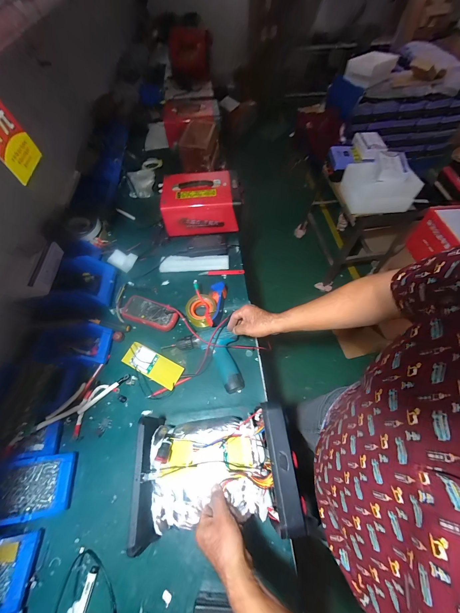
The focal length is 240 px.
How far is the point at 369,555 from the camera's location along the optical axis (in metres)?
0.251

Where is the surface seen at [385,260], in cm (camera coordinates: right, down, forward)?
(105.2, -31.4, 160.5)

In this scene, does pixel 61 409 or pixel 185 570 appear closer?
pixel 185 570

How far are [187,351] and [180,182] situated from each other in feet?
2.184

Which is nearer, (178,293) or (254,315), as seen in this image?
(254,315)

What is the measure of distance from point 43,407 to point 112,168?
1.085m

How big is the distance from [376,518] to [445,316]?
210 millimetres

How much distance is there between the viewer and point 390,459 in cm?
21.8

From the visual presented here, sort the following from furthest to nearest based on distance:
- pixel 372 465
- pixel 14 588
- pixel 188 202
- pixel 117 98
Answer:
1. pixel 117 98
2. pixel 188 202
3. pixel 14 588
4. pixel 372 465

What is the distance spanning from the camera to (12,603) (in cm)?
45.8

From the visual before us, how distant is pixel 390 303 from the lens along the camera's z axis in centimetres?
39.0

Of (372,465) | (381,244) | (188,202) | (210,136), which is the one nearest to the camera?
(372,465)

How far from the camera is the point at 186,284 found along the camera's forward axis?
2.896ft

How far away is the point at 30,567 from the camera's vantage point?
19.59 inches

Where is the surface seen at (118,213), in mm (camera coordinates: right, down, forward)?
(-511, -426, 1090)

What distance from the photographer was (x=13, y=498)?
1.836 ft

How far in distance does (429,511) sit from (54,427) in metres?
0.799

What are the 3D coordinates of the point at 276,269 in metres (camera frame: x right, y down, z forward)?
(0.472, -0.377, 2.432)

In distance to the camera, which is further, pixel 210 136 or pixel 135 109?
pixel 135 109

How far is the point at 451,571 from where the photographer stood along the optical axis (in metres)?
0.154

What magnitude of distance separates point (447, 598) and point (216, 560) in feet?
1.099

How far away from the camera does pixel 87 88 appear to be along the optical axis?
1.211 m
